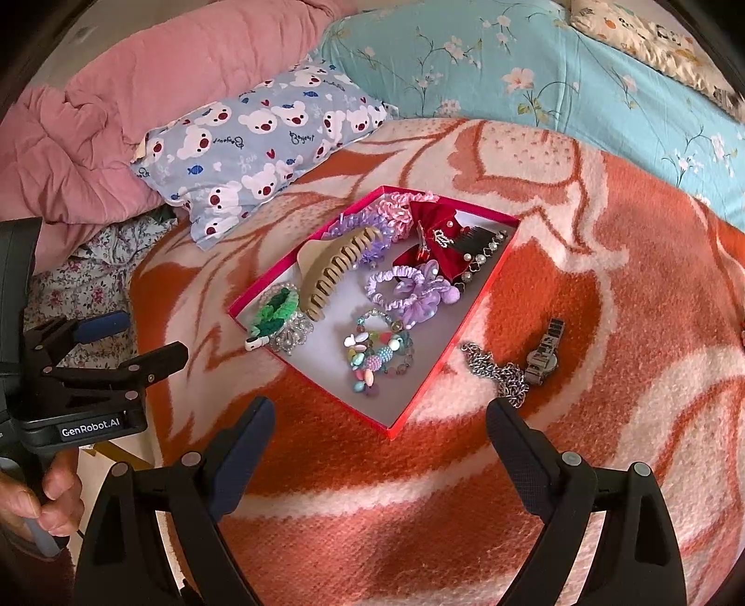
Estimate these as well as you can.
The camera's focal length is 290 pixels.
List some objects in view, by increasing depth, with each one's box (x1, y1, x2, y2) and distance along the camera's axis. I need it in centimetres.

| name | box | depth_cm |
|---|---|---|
| silver metal chain | [460, 342, 529, 408] | 22.4 |
| colorful beaded bracelet | [344, 309, 414, 396] | 24.1 |
| purple hair scrunchie | [394, 260, 460, 329] | 24.8 |
| red shallow box | [229, 186, 520, 440] | 25.1 |
| colorful beaded bracelet | [245, 285, 299, 351] | 25.4 |
| green hair tie | [273, 291, 299, 321] | 25.9 |
| beige hair claw clip | [297, 226, 383, 322] | 28.6 |
| dark red hair bow | [393, 201, 469, 282] | 30.0 |
| purple hair scrunchie | [321, 207, 394, 265] | 31.7 |
| pink hair scrunchie | [376, 191, 439, 242] | 34.4 |
| blue bear print pillow | [131, 58, 387, 250] | 40.0 |

